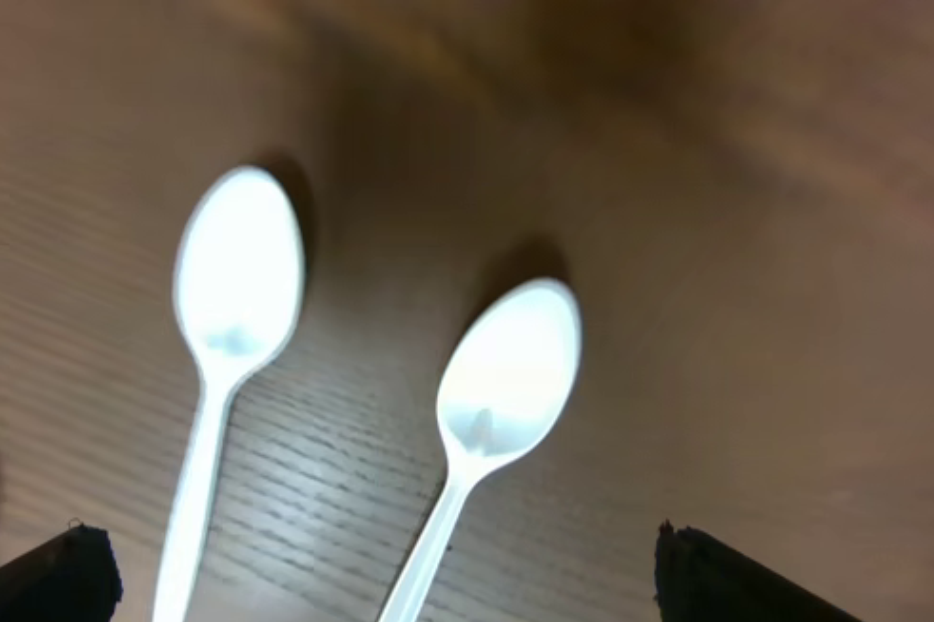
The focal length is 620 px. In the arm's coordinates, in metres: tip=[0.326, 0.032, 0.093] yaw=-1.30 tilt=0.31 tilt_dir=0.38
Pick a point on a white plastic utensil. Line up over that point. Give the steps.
White plastic utensil: pixel (512, 369)
Where the gripper would land: (387, 400)
Error right in the picture ≈ 0.037 m
Error up in the picture ≈ 0.014 m
Picture right, in the arm's axes = (cos(yaw), sin(yaw)) = (cos(-1.30), sin(-1.30)) = (0.267, -0.964)
Picture up, in the arm's axes = (-sin(yaw), cos(yaw)) = (0.964, 0.267)
Move = error right × picture right + error up × picture up = 0.037 × (0.267, -0.964) + 0.014 × (0.964, 0.267) = (0.023, -0.032) m
Goal = tip + move = (0.326, 0.032) + (0.023, -0.032) = (0.349, 0.000) m
Length of the move = √(0.023² + (-0.032)²) = 0.039 m
Lined up before the move (within 0.02 m)? 0.039 ≥ 0.02, so no
